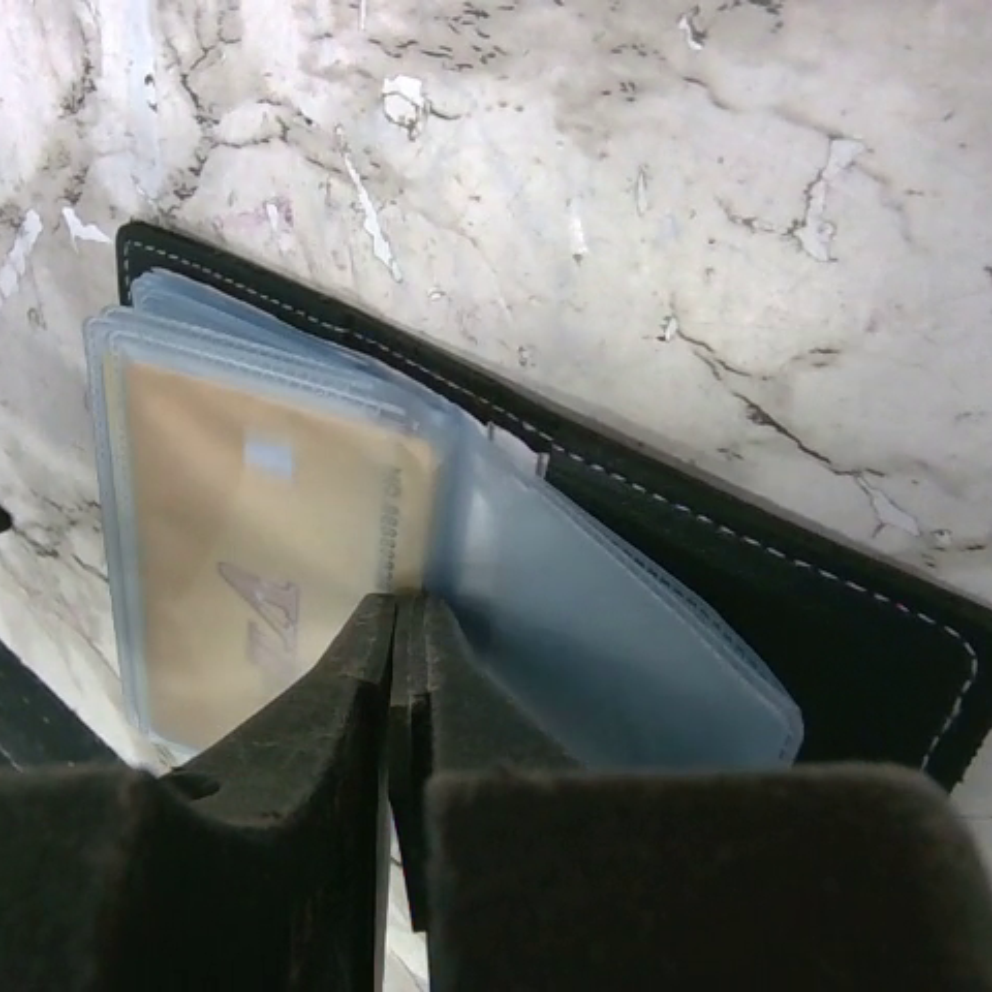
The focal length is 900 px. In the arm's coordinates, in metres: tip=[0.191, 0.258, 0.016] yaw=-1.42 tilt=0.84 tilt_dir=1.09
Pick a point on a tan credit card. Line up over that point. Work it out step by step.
Tan credit card: at (284, 490)
Spot straight below the gripper: (435, 595)
Error right in the picture ≈ -0.019 m
Error up in the picture ≈ 0.019 m
Picture right, in the arm's axes = (cos(yaw), sin(yaw)) = (cos(-1.42), sin(-1.42)) = (0.150, -0.989)
Picture up, in the arm's axes = (-sin(yaw), cos(yaw)) = (0.989, 0.150)
Move = error right * picture right + error up * picture up = -0.019 * (0.150, -0.989) + 0.019 * (0.989, 0.150) = (0.016, 0.022) m
Target = tip + move = (0.191, 0.258) + (0.016, 0.022) = (0.207, 0.280) m
Length of the move = sqrt(0.016^2 + 0.022^2) = 0.027 m
Lined up to begin with (within 0.02 m)? 0.027 >= 0.02, so no
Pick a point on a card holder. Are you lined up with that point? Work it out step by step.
Card holder: at (893, 656)
Spot straight below the gripper: (435, 595)
Error right in the picture ≈ 0.073 m
Error up in the picture ≈ 0.022 m, ignoring height (the point only appears below the landing spot because of the viewpoint)
Picture right, in the arm's axes = (cos(yaw), sin(yaw)) = (cos(-1.42), sin(-1.42)) = (0.150, -0.989)
Picture up, in the arm's axes = (-sin(yaw), cos(yaw)) = (0.989, 0.150)
Move = error right * picture right + error up * picture up = 0.073 * (0.150, -0.989) + 0.022 * (0.989, 0.150) = (0.033, -0.069) m
Target = tip + move = (0.191, 0.258) + (0.033, -0.069) = (0.224, 0.189) m
Length of the move = sqrt(0.033^2 + (-0.069)^2) = 0.076 m
Lined up (within 0.02 m)? 0.076 >= 0.02, so no
